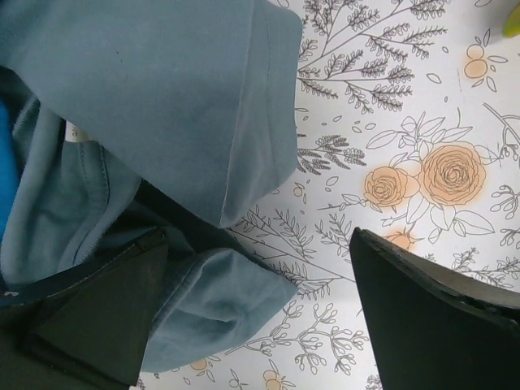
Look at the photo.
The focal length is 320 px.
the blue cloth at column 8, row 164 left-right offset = 10.4 cm to the left
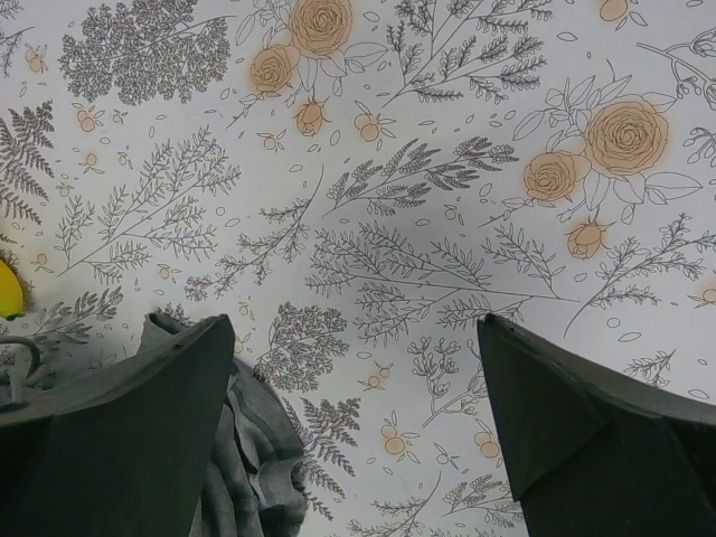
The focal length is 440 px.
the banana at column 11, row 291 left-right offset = 25.5 cm to the left
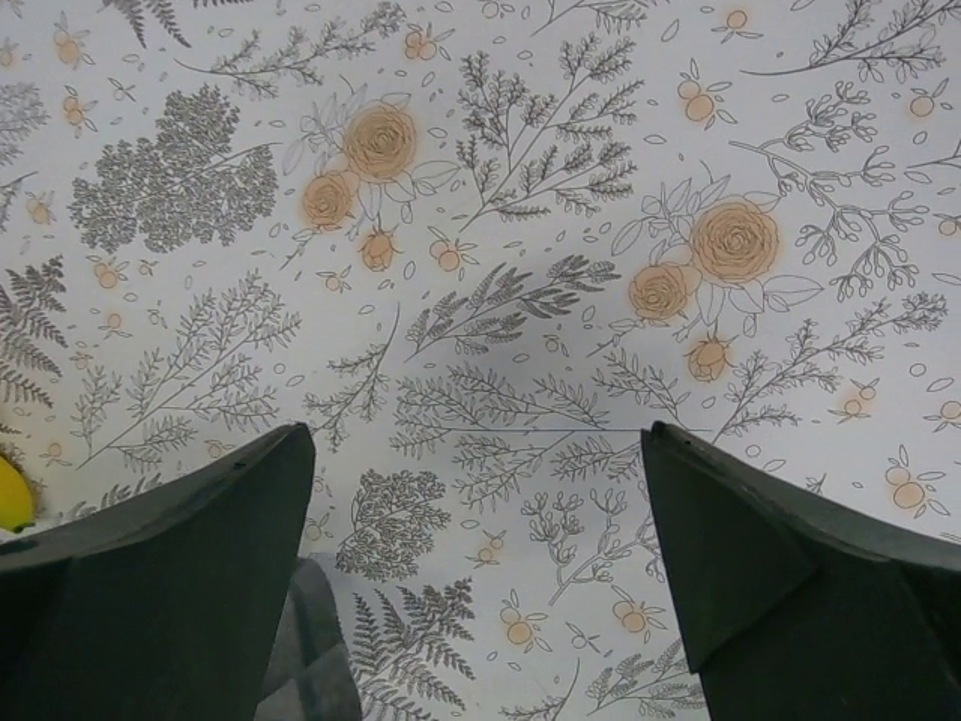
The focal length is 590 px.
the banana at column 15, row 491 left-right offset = 27.1 cm to the left
